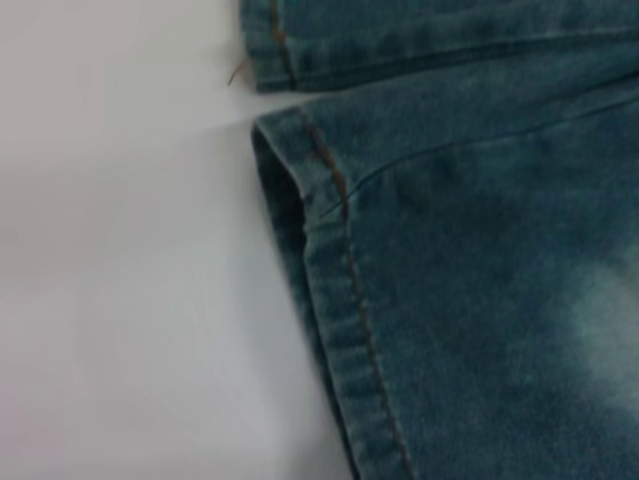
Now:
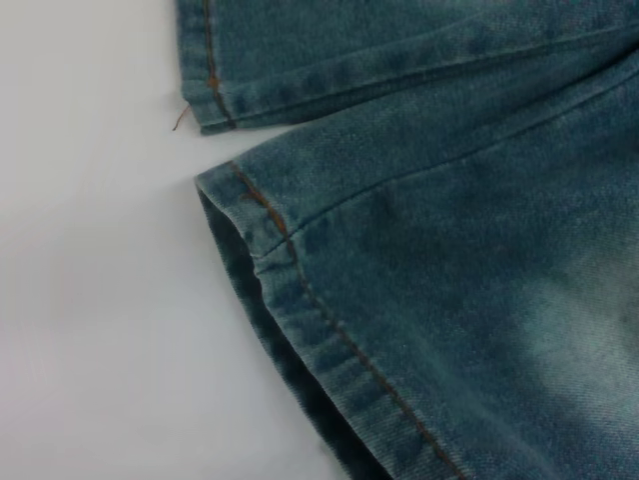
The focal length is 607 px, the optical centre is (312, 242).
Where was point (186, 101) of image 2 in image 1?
[246, 53]
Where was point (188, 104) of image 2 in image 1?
[247, 57]
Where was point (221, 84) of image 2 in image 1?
[287, 38]
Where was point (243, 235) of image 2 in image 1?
[303, 196]
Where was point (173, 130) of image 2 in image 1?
[227, 84]
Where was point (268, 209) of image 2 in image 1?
[332, 172]
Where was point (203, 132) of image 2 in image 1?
[259, 90]
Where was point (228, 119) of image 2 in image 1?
[290, 77]
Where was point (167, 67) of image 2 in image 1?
[225, 15]
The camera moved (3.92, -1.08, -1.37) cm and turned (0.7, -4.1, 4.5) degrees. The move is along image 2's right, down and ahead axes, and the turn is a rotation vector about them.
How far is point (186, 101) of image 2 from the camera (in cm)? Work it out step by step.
Same point in image 1: (246, 53)
Lens distortion: small
Corrected for the turn = (246, 53) rotated by (-0.7, 4.1, -4.5) degrees = (276, 66)
Parallax in x = 276 - 186 = 90 px
Pixels from centre = 276 - 312 = -36 px
Depth = (focal length · move right - pixels from centre · move ahead) / parallax = (607 · 3.92 - (-36) · (-1.37)) / 90 = (2379.44 - 49.32) / 90 = 2330.12 / 90 = 25.9 cm
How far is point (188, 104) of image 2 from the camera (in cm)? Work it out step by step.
Same point in image 1: (247, 57)
Lens distortion: small
Corrected for the turn = (247, 57) rotated by (-0.7, 4.1, -4.5) degrees = (277, 70)
Parallax in x = 277 - 188 = 89 px
Pixels from centre = 277 - 312 = -35 px
Depth = (focal length · move right - pixels from centre · move ahead) / parallax = (607 · 3.92 - (-35) · (-1.37)) / 89 = (2379.44 - 47.95) / 89 = 2331.49 / 89 = 26.2 cm
